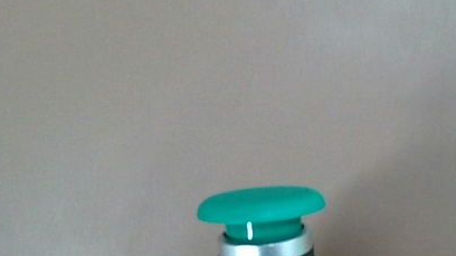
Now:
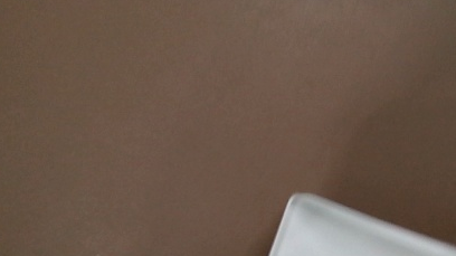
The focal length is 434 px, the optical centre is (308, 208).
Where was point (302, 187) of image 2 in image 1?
hidden
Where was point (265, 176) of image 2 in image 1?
hidden
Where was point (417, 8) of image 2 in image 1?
[452, 42]
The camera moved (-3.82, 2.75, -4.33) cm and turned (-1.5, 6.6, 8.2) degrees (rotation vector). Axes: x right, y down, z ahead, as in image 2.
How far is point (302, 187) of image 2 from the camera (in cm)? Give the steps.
Same point in image 1: hidden, so can't triangulate
Depth ≈ 33.9 cm
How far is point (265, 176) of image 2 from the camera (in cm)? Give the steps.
Same point in image 1: hidden, so can't triangulate
Depth ≈ 33.5 cm
